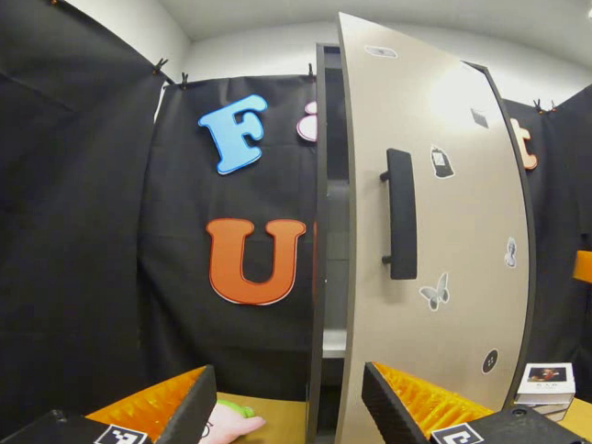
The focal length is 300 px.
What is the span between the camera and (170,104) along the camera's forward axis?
104.3 cm

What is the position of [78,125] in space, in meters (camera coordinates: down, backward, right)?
(-0.357, -0.686, -0.674)

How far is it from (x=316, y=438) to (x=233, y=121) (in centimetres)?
111.5

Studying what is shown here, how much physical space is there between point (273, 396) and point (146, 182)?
0.943 meters

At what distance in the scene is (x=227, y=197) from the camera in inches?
38.38

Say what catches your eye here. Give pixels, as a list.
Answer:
- cabinet door (437, 246)

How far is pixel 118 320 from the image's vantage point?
76.6 centimetres

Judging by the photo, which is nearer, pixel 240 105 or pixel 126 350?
pixel 126 350

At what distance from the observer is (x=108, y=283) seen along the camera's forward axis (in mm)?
762

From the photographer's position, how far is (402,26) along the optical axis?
52.19 inches

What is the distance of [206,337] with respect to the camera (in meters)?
0.854

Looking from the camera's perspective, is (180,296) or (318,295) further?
(180,296)

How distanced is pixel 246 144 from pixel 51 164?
670mm

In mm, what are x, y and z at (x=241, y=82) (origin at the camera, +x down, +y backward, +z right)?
(-664, -1082, -222)

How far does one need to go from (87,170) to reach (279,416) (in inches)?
39.89

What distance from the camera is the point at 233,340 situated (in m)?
0.843

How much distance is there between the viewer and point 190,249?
91.4 centimetres

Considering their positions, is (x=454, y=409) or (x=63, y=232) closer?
(x=454, y=409)
